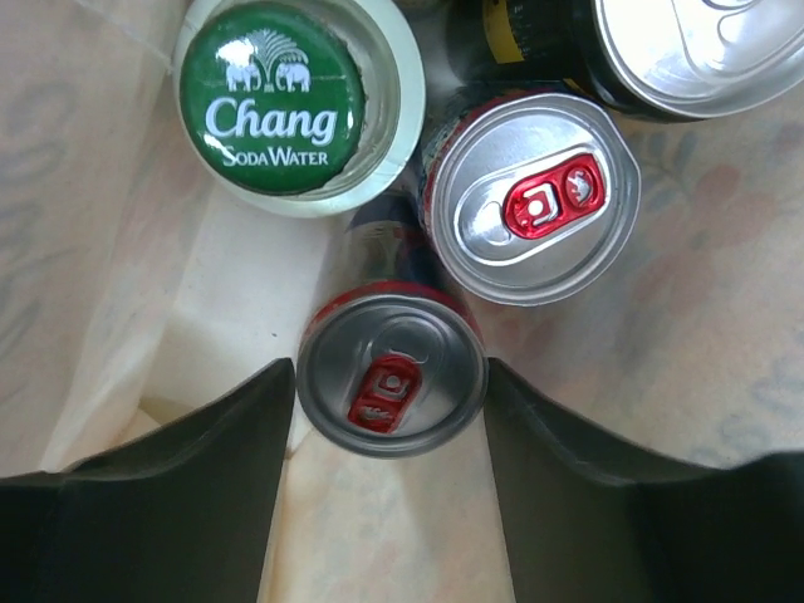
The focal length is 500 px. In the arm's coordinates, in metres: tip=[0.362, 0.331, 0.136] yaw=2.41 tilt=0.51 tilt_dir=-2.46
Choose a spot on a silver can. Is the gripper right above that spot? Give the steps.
Silver can: at (529, 200)
Going straight down, the gripper lands at: (385, 369)
Error right in the picture: about 0.035 m
Error up in the picture: about 0.052 m
Picture right, in the arm's axes = (cos(yaw), sin(yaw)) = (cos(2.41), sin(2.41)) = (-0.744, 0.668)
Picture up, in the arm's axes = (-sin(yaw), cos(yaw)) = (-0.668, -0.744)
Move = error right * picture right + error up * picture up = 0.035 * (-0.744, 0.668) + 0.052 * (-0.668, -0.744) = (-0.061, -0.015) m
Target = tip + move = (0.362, 0.331) + (-0.061, -0.015) = (0.301, 0.316) m
Length of the move = sqrt((-0.061)^2 + (-0.015)^2) = 0.063 m
Lined up (within 0.02 m)? 0.063 >= 0.02, so no
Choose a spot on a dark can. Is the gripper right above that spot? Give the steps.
Dark can: at (660, 59)
Going straight down, the gripper lands at: (385, 369)
Error right in the picture: about 0.055 m
Error up in the picture: about 0.081 m
Picture right, in the arm's axes = (cos(yaw), sin(yaw)) = (cos(2.41), sin(2.41)) = (-0.744, 0.668)
Picture up, in the arm's axes = (-sin(yaw), cos(yaw)) = (-0.668, -0.744)
Move = error right * picture right + error up * picture up = 0.055 * (-0.744, 0.668) + 0.081 * (-0.668, -0.744) = (-0.095, -0.024) m
Target = tip + move = (0.362, 0.331) + (-0.095, -0.024) = (0.267, 0.307) m
Length of the move = sqrt((-0.095)^2 + (-0.024)^2) = 0.098 m
Lined up (within 0.02 m)? 0.098 >= 0.02, so no
